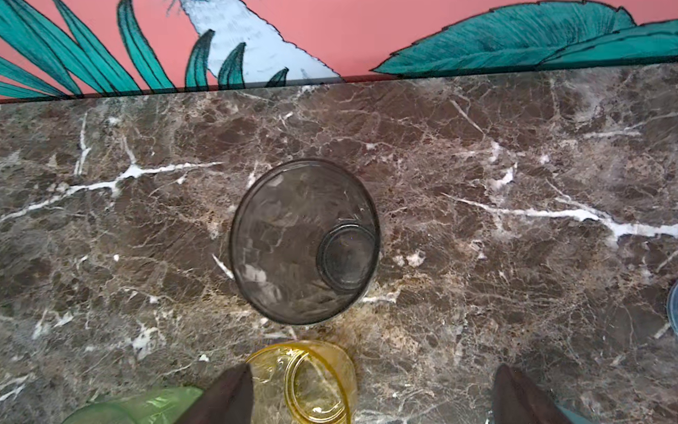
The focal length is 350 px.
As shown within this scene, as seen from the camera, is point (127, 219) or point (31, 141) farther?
point (31, 141)

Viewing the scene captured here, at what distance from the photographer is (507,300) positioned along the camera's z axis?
0.935 feet

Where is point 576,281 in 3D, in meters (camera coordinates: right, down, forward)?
(0.198, 0.054, 0.276)

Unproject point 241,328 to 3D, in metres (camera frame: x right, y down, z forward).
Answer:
(-0.087, 0.098, 0.333)

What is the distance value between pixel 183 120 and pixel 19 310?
0.793ft

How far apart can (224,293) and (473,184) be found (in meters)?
0.252

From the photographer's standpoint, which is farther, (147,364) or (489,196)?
(147,364)

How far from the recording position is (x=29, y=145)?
1.408 feet

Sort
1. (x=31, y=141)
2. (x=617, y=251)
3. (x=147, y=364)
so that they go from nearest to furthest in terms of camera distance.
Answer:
(x=617, y=251)
(x=147, y=364)
(x=31, y=141)

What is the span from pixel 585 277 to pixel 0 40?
57.3 centimetres

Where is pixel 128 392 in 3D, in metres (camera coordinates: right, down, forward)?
(-0.190, 0.153, 0.347)

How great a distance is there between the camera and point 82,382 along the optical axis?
0.359 meters

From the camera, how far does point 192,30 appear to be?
32.3 cm

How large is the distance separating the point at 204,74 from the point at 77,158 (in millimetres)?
167

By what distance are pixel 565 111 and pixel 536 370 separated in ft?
0.702

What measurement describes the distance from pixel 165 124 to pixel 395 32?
264 millimetres

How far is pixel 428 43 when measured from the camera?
0.315 metres

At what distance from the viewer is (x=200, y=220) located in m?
0.363

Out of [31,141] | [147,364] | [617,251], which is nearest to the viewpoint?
[617,251]

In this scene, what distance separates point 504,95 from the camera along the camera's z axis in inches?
12.39

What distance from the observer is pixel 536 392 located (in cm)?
7.6

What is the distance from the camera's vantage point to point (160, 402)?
275 mm

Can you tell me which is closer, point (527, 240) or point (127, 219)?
point (527, 240)
